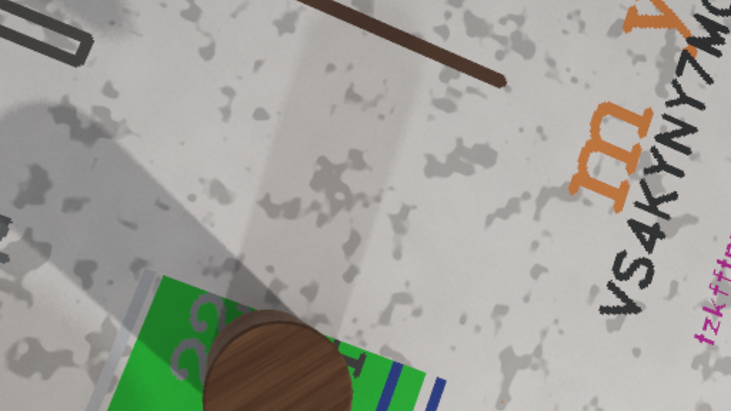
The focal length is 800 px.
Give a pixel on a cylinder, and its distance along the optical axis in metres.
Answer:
[274, 384], 0.179 metres

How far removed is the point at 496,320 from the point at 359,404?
0.158 ft

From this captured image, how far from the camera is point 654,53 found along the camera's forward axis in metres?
0.260

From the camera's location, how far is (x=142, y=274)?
22.6cm

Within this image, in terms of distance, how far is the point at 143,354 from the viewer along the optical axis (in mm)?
225

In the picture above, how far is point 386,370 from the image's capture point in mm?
237

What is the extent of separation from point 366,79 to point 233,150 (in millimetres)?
45

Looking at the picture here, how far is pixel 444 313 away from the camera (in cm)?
24.1

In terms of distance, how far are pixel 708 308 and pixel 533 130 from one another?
0.081 m

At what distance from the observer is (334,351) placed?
0.598 feet

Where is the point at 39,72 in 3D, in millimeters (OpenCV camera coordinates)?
(-91, -37, 226)

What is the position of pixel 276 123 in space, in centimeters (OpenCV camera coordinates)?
(-2.6, -2.4, 23.6)

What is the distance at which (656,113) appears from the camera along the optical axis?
25.9 cm

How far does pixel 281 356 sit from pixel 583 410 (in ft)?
0.367

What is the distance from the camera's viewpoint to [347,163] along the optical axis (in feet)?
0.785
